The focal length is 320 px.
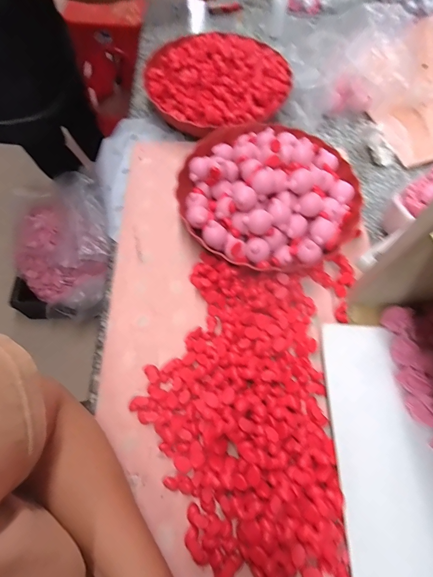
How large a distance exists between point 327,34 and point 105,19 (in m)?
0.988

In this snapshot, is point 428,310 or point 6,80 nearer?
point 428,310

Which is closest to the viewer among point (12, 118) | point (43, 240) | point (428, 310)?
point (428, 310)

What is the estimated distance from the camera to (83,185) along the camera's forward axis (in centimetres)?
101.1

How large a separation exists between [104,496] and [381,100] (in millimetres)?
690

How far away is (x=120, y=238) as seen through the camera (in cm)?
44.7

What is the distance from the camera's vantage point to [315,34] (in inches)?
21.22

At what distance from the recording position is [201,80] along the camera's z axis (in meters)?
0.481

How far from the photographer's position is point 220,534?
0.294 m

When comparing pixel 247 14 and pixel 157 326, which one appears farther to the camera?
pixel 247 14

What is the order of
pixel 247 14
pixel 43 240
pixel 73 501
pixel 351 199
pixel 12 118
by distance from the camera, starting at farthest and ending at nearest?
pixel 43 240
pixel 12 118
pixel 247 14
pixel 351 199
pixel 73 501

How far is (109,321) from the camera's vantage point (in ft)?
1.282

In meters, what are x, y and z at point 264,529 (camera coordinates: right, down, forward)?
(0.043, 0.219, 0.293)

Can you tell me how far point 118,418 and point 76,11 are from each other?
4.558 ft

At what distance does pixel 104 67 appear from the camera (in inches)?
60.67

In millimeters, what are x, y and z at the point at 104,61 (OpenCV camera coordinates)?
(-527, -1071, 1521)

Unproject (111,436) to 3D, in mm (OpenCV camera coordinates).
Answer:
(-110, 156, 340)

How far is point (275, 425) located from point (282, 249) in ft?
0.672

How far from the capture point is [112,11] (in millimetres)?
1101

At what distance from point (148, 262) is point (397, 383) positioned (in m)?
0.330

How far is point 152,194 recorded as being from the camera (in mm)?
469

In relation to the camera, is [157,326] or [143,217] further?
[143,217]

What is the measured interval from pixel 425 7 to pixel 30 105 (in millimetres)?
935
